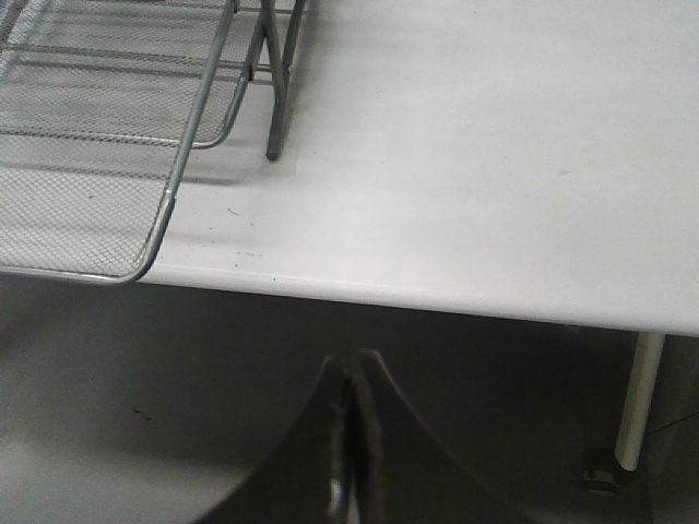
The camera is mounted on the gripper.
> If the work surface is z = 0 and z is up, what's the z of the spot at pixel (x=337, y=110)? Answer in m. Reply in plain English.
Its height is 0.000 m.
